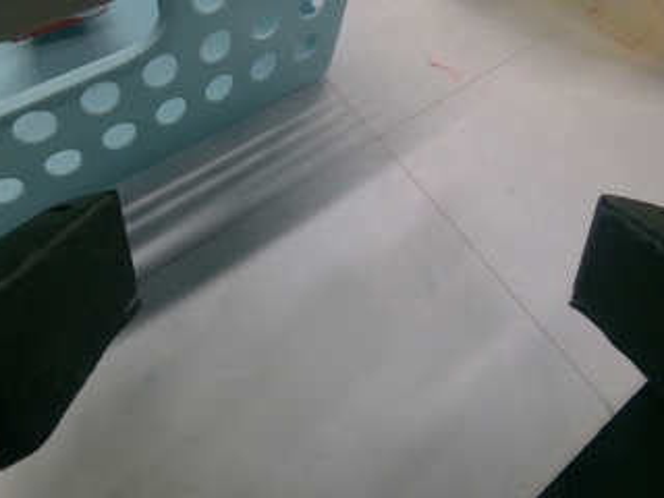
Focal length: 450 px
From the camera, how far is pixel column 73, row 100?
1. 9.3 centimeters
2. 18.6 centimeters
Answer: 1
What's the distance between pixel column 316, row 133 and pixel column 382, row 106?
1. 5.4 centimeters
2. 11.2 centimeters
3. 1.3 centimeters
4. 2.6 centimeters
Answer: 4
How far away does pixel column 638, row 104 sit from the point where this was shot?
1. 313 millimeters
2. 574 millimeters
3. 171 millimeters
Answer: 3
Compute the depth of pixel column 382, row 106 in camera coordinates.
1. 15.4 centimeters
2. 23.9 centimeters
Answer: 1
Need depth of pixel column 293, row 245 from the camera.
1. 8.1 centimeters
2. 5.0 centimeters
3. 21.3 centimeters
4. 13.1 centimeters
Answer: 4
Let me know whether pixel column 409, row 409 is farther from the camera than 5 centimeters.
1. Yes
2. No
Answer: 1
